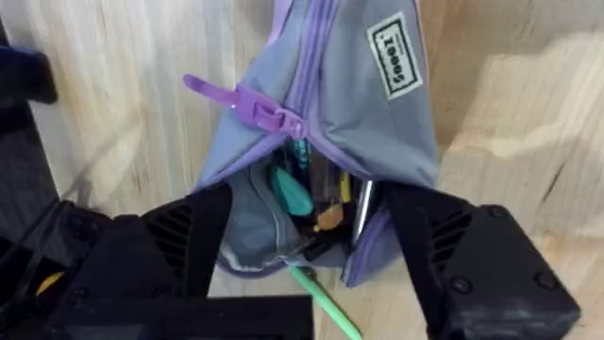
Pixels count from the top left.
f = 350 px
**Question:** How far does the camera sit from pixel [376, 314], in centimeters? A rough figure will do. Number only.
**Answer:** 32

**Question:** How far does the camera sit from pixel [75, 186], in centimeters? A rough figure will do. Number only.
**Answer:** 37

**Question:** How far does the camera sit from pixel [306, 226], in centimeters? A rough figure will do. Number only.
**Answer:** 24

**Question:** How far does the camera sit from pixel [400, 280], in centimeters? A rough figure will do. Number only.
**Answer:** 30

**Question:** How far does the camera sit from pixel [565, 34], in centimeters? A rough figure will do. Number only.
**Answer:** 19

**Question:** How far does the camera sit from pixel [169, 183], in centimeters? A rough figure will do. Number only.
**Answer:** 33

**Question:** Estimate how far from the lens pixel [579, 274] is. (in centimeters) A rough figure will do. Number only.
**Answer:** 25

